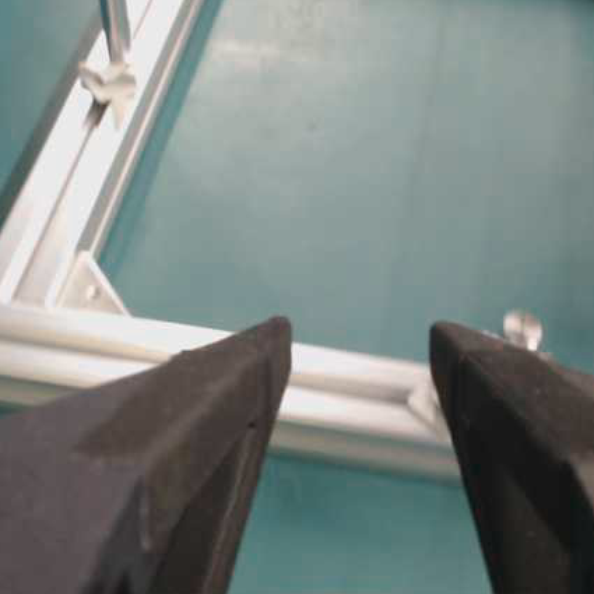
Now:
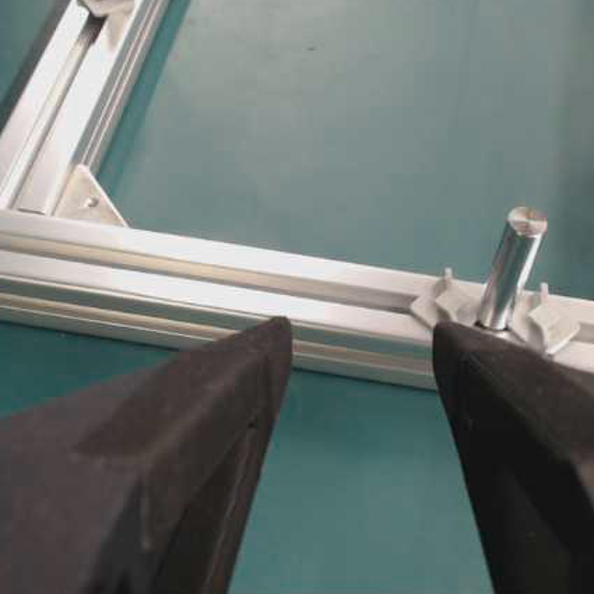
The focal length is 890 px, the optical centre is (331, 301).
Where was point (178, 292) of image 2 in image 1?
hidden
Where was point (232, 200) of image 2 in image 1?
[232, 285]
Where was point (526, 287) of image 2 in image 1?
hidden
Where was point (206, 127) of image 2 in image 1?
[206, 210]
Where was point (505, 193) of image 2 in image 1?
[502, 276]
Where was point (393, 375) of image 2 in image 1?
[391, 467]
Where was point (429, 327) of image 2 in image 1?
[426, 422]
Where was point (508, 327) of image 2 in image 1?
hidden
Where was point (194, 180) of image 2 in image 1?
[195, 265]
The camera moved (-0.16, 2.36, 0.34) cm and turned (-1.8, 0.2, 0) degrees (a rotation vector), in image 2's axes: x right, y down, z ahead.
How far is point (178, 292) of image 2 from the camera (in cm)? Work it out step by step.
Same point in image 1: hidden, so can't triangulate
Estimated depth ≈ 31.4 cm
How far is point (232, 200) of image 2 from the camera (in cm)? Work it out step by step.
Same point in image 1: (232, 285)
Lens distortion: small
Corrected for the turn = (232, 285) rotated by (1.8, -0.2, 0) degrees = (229, 257)
Shift in y = 257 − 200 = 57 px
Pixels from centre = 257 − 301 = -44 px
Depth = (focal length × move down − pixels from centre × move ahead) ÷ shift = (890 × 2.36 − (-44) × 0.34) ÷ 57 = (2100.4 − (-14.96)) ÷ 57 = 2115.36 ÷ 57 = 37.1 cm
